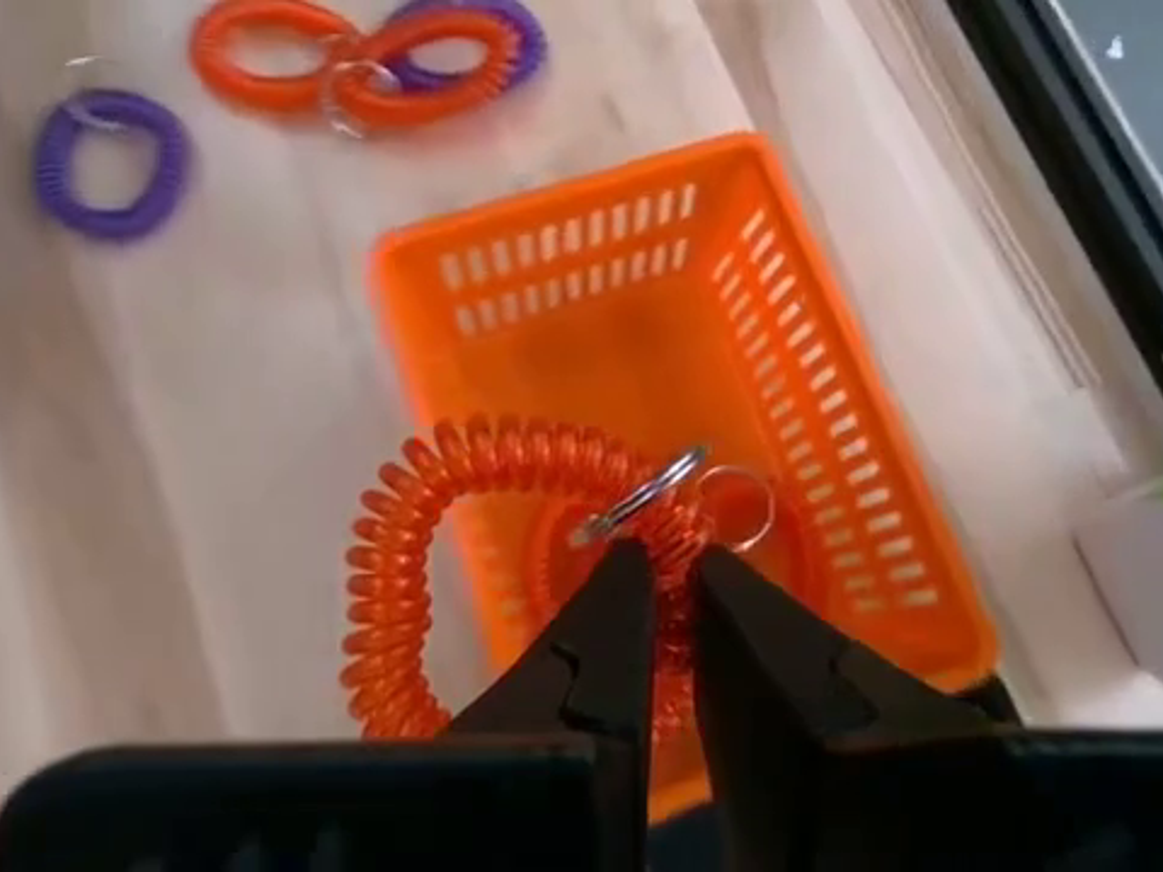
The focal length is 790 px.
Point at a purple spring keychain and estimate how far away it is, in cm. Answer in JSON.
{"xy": [100, 110], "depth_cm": 25.4}
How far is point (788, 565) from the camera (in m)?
0.23
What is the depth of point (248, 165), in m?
0.26
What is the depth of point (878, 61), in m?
0.29
